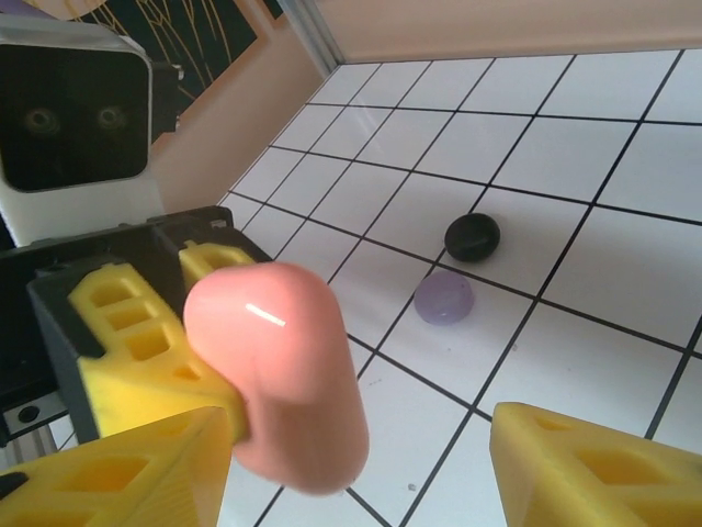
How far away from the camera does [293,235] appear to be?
539 mm

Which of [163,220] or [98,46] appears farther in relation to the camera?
[163,220]

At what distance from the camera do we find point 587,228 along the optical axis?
0.353 m

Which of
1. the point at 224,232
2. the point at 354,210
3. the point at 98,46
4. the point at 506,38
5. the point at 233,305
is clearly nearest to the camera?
the point at 233,305

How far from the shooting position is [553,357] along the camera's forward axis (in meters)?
0.309

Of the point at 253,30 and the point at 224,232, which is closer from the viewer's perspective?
the point at 224,232

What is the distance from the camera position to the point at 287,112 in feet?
2.496

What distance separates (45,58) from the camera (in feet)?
0.360

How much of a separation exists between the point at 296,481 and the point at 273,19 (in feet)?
2.578

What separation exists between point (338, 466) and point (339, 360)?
1.03 inches

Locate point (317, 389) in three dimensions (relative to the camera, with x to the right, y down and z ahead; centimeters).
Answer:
(-0.7, 2.5, 9.1)

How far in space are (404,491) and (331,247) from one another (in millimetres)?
266

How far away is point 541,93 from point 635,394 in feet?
1.105

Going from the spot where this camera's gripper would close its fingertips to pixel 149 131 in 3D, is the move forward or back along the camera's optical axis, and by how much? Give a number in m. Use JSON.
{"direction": "forward", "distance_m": 0.048}

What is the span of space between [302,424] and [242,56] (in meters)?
0.738

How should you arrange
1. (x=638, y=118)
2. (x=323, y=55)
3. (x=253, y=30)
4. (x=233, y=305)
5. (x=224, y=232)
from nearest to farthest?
(x=233, y=305) → (x=224, y=232) → (x=638, y=118) → (x=253, y=30) → (x=323, y=55)

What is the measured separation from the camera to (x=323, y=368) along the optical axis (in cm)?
9.0

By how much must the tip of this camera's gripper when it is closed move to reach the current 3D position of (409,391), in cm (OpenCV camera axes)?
(4.5, 6.4, 25.4)

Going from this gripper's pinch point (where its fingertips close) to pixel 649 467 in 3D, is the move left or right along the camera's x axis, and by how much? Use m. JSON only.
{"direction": "right", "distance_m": 0.044}

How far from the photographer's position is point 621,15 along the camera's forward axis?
45.6 cm

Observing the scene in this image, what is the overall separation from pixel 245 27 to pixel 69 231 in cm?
67.1

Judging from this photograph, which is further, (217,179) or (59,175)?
(217,179)

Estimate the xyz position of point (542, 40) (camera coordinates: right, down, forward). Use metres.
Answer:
(0.236, -0.280, 0.528)

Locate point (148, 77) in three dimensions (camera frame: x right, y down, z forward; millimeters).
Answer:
(-62, -58, 131)

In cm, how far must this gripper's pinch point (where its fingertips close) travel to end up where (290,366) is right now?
2.1

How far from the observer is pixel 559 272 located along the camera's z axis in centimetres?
34.3

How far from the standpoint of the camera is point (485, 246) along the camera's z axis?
1.225 feet
